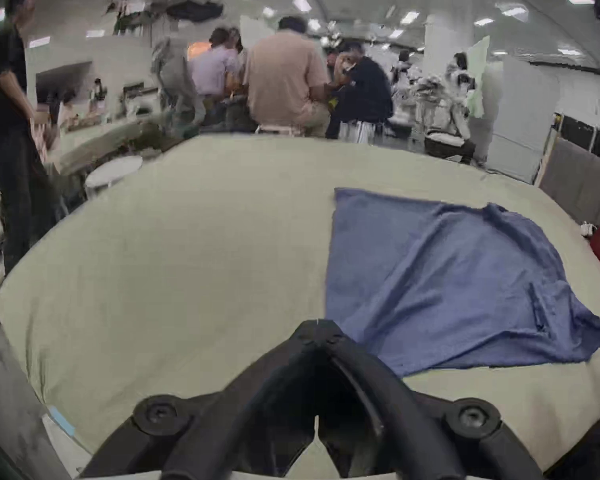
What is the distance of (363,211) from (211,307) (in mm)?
332

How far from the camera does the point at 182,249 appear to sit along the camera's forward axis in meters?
0.363

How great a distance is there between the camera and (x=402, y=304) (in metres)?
0.262

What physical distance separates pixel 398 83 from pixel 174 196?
3.650 m

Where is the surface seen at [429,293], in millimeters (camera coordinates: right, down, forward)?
(175, 75, 270)

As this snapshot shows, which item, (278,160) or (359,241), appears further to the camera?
(278,160)

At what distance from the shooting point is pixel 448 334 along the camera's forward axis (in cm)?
22.4

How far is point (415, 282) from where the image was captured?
296 mm

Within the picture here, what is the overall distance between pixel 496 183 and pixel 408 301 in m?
0.905

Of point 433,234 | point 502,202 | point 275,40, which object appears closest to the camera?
point 433,234

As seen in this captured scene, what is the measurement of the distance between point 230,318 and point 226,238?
166 millimetres

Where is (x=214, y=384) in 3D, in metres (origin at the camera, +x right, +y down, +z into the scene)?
(-0.090, 0.150, 0.195)

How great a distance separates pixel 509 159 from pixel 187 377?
384.0 centimetres

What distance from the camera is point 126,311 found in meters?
0.250

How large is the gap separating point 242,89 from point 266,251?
59.52 inches

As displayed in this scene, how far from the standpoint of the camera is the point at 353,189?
515mm

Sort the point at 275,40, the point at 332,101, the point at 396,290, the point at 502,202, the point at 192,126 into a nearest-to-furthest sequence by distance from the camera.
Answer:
the point at 396,290 < the point at 502,202 < the point at 275,40 < the point at 192,126 < the point at 332,101

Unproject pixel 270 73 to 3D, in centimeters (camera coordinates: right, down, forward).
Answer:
(-19.6, -99.6, 110.8)

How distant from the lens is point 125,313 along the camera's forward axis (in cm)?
24.8

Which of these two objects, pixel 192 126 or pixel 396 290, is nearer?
pixel 396 290

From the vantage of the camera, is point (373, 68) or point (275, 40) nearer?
point (275, 40)

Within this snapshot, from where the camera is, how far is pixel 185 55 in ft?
3.088

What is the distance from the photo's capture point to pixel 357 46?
1384 millimetres
